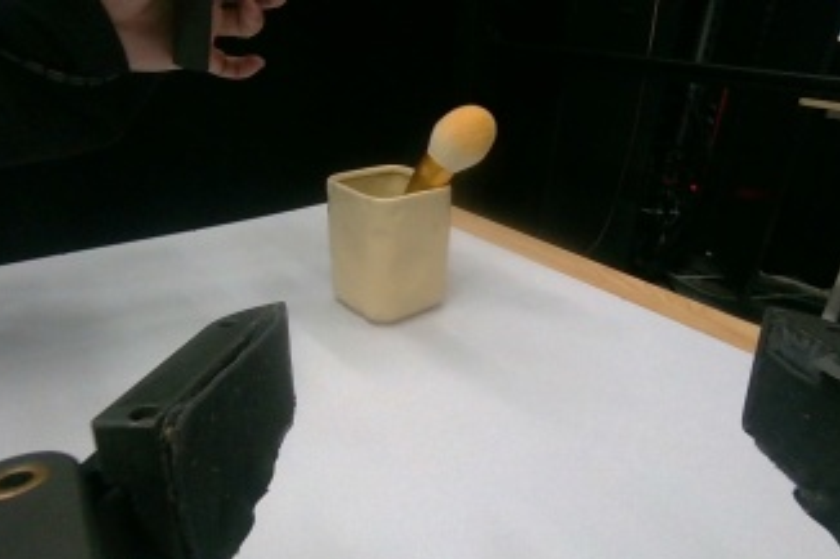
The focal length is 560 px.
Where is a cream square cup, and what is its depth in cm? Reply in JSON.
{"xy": [385, 222], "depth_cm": 41.1}
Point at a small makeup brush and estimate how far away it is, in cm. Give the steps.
Pixel: (465, 130)
Edges: (432, 136), (464, 169)
Size in pixels = sqrt((464 - 432)**2 + (169 - 136)**2) = 46 px
Actual size ~ 3.5 cm
Depth = focal length * actual size / size in pixels = 560 * 3.5 / 46 = 42.6 cm
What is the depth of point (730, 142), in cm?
201.4
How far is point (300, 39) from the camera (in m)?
1.251
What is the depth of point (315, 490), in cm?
30.4
